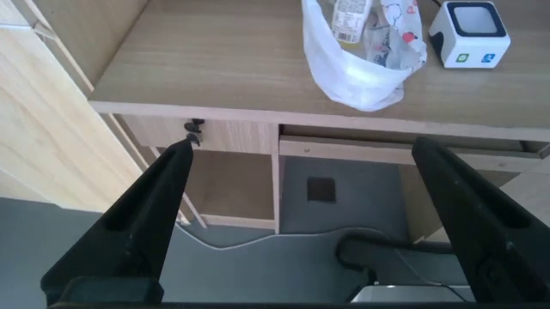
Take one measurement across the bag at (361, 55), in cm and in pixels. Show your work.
Real size: about 18.4 cm
Edges: (306, 55), (426, 55)
Size in pixels = 426 - 306 = 120 px
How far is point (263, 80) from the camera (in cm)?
48.7
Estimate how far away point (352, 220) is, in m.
1.091
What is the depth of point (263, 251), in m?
1.031
